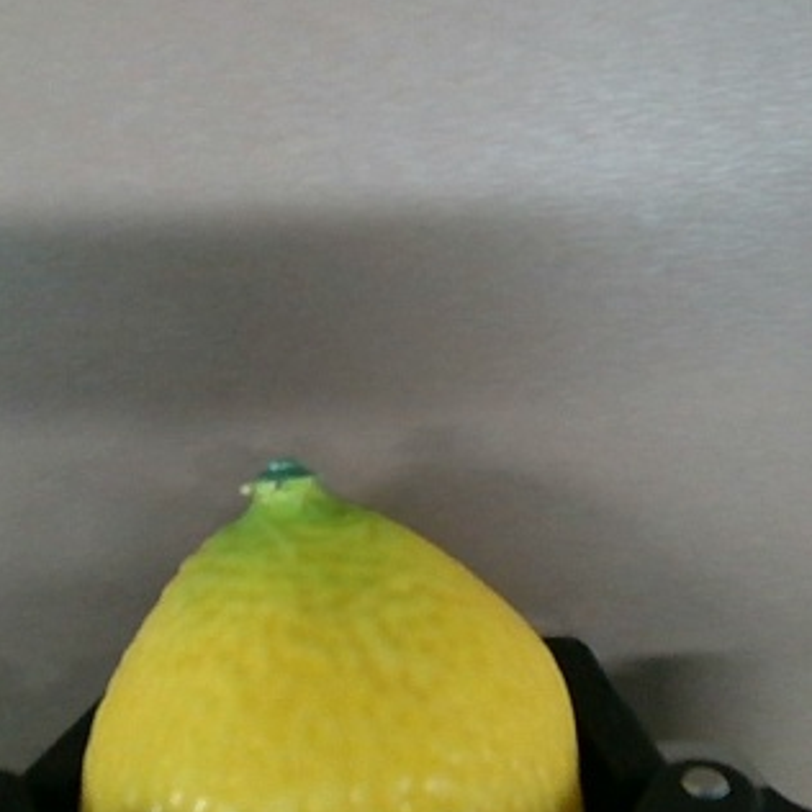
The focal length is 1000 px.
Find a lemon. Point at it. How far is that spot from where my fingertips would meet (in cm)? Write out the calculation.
Where the fingertips would meet: pixel (372, 674), depth: about 16.4 cm
Lemon: pixel (332, 743), depth: about 10.3 cm
Ahead = object depth - fingertip depth = 10.3 - 16.4 = -6.1 cm
Right of the fingertips: about 0.0 cm
Down from the fingertips: about -1.5 cm
Straight-line distance = sqrt(ahead^2 + right^2 + down^2) = sqrt((-6.1)^2 + 0.0^2 + (-1.5)^2) = 6.3 cm
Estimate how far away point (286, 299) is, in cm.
14.1
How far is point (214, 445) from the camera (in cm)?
14.3
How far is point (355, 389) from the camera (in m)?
0.14
